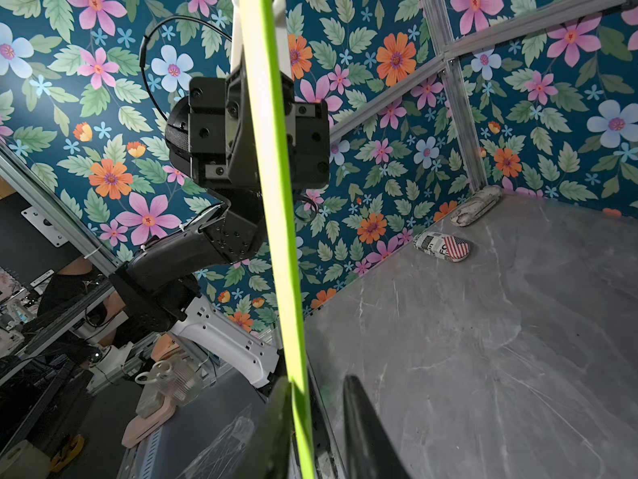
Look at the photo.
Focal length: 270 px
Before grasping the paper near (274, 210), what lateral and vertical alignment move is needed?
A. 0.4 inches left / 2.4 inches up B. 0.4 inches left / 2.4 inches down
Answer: A
